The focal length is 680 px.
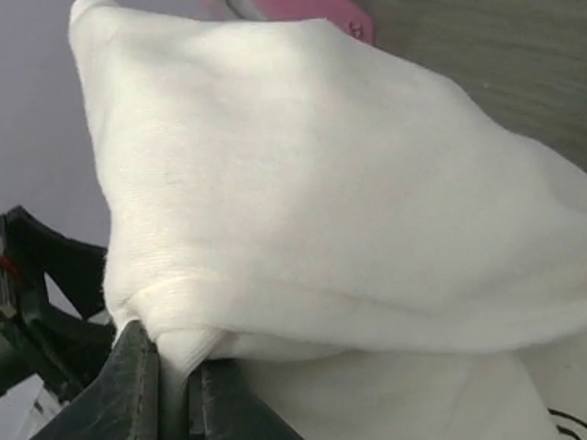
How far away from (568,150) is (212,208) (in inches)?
20.19

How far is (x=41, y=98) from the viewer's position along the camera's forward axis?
0.731 meters

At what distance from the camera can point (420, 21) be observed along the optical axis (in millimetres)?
705

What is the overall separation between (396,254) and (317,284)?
20mm

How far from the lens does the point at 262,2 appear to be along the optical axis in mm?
621

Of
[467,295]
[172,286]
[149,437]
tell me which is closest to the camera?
[149,437]

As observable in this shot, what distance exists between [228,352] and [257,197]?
0.106 feet

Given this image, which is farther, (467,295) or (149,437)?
(467,295)

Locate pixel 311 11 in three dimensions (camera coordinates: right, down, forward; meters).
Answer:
(0.014, -0.197, 0.670)

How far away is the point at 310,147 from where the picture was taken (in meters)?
0.145

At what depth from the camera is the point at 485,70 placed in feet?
2.130

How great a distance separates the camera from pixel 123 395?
94 mm

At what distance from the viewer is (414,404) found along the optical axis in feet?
0.487

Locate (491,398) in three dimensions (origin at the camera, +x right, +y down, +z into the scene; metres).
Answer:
(0.044, 0.040, 0.159)

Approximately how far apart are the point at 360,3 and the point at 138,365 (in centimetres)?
70.2

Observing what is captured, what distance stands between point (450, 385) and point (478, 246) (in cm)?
3.1

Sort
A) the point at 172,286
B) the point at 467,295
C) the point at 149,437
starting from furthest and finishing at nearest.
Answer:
the point at 467,295 > the point at 172,286 > the point at 149,437

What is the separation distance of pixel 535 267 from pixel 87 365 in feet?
0.980

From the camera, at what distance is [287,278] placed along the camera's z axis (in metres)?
0.129

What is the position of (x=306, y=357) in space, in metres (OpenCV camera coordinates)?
(0.002, 0.026, 0.130)

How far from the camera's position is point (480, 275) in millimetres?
152

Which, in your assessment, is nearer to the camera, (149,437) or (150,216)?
(149,437)
